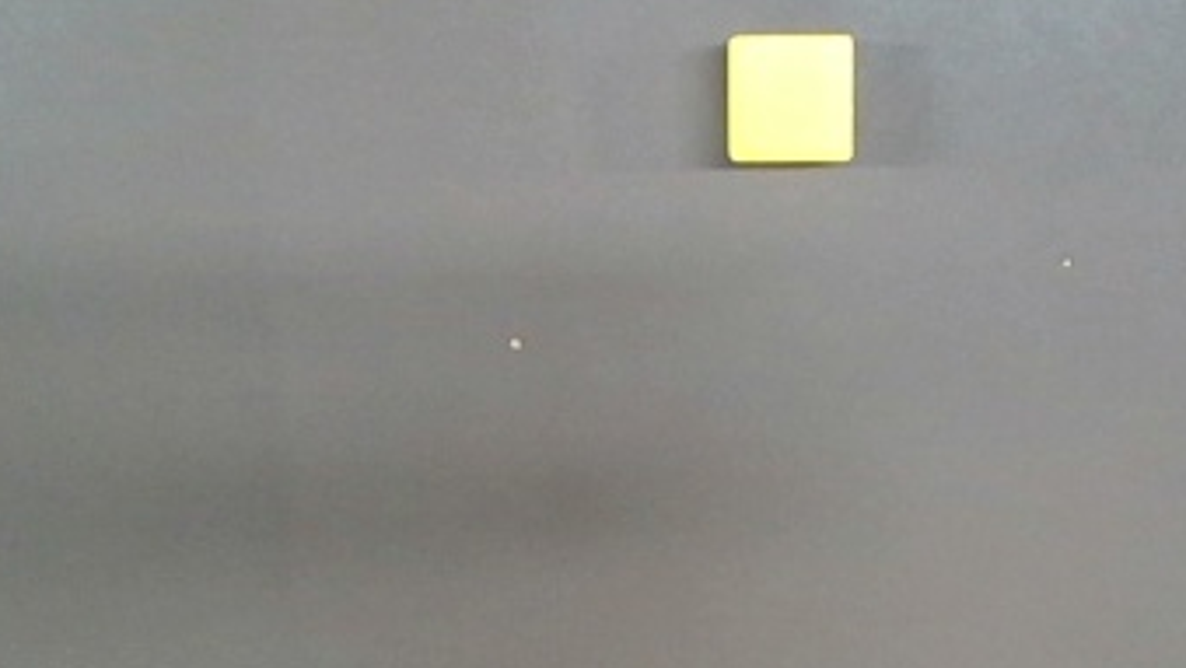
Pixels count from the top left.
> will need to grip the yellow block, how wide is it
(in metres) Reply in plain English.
Approximately 0.050 metres.
